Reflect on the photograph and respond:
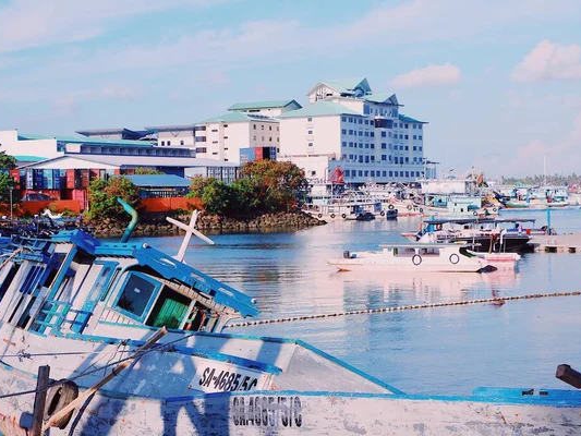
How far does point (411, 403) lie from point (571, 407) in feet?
5.73

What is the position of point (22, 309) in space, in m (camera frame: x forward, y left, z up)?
(17.56, 5.15, -1.75)

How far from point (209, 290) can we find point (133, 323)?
1.45m

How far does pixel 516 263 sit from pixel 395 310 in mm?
18614

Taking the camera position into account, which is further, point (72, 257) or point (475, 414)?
point (72, 257)

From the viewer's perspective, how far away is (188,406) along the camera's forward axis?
38.7ft

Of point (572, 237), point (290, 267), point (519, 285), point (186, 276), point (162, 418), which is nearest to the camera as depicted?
point (162, 418)

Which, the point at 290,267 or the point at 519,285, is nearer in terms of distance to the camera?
the point at 519,285

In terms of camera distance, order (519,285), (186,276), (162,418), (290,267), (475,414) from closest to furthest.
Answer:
(475,414) < (162,418) < (186,276) < (519,285) < (290,267)

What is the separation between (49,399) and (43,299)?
3908 mm

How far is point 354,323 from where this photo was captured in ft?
107

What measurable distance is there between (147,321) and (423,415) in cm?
648

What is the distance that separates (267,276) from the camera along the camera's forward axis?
163 ft

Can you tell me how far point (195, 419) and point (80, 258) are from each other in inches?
237

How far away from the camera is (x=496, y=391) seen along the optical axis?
37.2 feet

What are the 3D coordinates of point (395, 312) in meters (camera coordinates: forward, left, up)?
(35.59, -4.05, -3.65)

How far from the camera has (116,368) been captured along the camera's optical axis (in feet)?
43.3

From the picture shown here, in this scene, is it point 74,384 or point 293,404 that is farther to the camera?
point 74,384

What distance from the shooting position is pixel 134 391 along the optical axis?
13306mm

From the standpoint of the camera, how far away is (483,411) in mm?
10124

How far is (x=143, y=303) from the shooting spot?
51.1ft

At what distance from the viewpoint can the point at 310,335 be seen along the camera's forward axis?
29.8m

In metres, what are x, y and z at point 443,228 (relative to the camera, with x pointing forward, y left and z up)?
(70.17, -11.64, -0.79)
